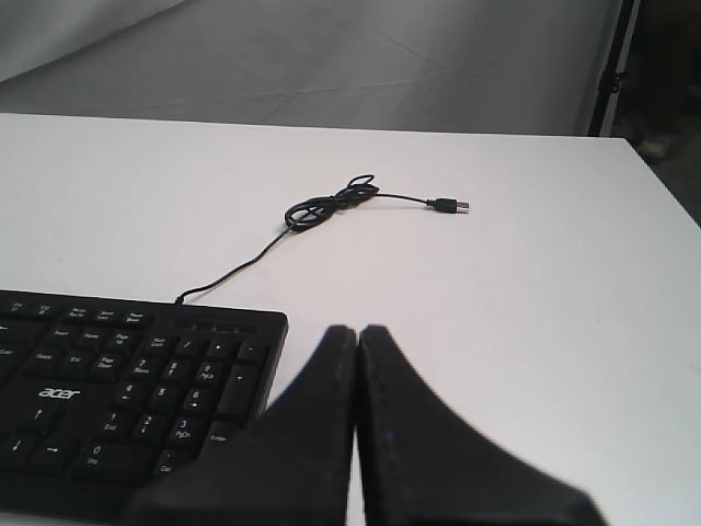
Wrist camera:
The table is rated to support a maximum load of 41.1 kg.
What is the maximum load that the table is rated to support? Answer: The table is rated to support a maximum load of 41.1 kg.
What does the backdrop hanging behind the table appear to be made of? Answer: The backdrop appears to be made of fabric.
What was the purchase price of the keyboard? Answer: The photo cannot show that.
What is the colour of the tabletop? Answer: The tabletop is white.
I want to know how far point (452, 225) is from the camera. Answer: 51 cm.
